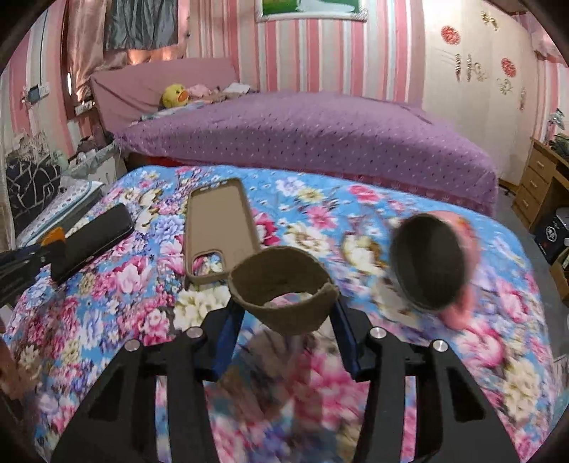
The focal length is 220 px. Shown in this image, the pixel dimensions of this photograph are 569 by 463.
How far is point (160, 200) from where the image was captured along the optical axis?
0.278m

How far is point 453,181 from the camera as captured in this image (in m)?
0.648

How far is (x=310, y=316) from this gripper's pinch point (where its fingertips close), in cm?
2.9

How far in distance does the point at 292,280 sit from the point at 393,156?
0.765 metres

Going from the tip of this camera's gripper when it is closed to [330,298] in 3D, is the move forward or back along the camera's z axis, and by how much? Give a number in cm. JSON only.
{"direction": "back", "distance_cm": 3.2}

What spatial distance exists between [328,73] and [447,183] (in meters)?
2.224

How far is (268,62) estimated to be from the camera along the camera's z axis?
2.144 metres

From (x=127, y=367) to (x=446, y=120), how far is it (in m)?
2.445

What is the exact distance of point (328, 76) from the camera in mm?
2095

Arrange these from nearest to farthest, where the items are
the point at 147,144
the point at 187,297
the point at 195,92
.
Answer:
the point at 187,297, the point at 147,144, the point at 195,92

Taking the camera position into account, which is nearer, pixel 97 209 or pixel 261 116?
pixel 97 209

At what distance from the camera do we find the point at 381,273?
180mm

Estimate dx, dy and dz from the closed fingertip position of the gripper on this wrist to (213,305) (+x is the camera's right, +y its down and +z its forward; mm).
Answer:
(-60, 22, 38)

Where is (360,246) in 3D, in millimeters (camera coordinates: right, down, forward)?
(73, 12, 205)

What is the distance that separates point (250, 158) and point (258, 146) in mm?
63

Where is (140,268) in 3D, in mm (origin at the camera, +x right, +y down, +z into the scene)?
(-151, 36, 192)

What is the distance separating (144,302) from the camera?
164mm

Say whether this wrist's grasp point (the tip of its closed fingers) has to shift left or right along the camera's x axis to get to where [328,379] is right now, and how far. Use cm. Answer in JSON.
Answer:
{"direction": "right", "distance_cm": 2.7}

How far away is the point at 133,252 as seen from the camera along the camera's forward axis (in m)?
0.209

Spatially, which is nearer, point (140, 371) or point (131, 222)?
point (140, 371)

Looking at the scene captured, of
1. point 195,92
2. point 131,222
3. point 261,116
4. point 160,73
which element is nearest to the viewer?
point 131,222

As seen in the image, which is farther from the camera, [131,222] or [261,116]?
[261,116]

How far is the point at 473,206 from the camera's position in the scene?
658 mm

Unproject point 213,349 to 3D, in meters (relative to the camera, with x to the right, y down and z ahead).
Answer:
(-0.026, 0.041, 0.068)

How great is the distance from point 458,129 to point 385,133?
1.695 meters

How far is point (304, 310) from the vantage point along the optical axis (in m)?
0.095

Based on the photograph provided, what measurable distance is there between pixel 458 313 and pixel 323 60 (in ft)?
9.290
